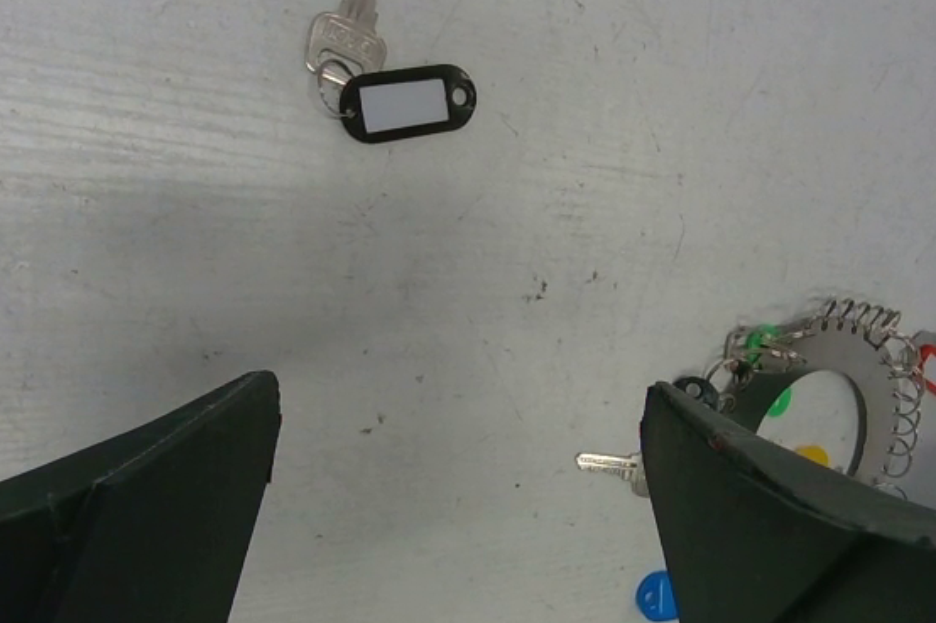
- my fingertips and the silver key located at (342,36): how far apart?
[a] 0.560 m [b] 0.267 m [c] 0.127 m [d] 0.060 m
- c
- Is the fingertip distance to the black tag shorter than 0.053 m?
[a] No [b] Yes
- a
